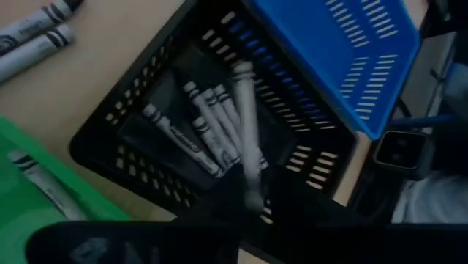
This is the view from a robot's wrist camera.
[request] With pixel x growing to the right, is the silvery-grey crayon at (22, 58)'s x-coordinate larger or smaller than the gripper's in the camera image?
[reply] smaller
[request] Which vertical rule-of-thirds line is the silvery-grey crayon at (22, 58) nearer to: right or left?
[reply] left
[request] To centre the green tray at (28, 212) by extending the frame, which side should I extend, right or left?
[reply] left
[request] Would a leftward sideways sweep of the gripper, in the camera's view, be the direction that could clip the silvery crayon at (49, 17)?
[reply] yes
